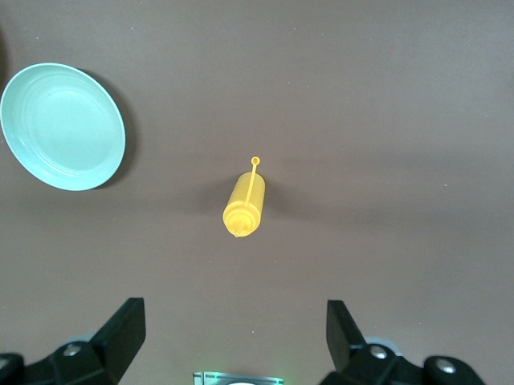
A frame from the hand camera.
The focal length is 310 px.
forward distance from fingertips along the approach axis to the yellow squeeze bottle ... 21.5 cm
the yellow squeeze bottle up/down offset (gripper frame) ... 1.0 cm up
